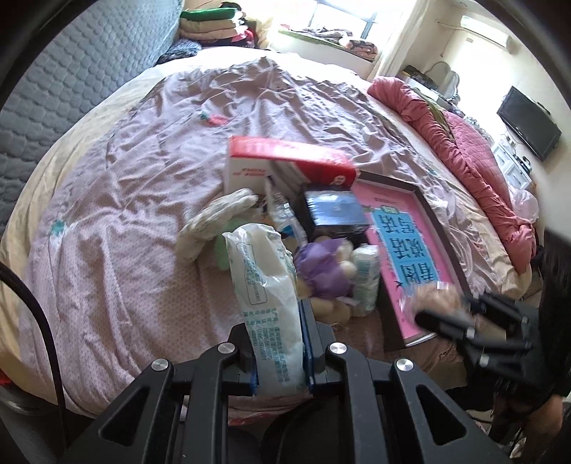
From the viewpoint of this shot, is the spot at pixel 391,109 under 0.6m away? No.
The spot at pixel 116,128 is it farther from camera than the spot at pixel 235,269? Yes.
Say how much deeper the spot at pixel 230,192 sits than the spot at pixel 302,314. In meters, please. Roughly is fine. 0.17m.
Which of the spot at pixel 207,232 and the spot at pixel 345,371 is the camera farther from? The spot at pixel 207,232.
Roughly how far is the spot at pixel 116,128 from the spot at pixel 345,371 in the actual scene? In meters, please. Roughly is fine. 0.55m.
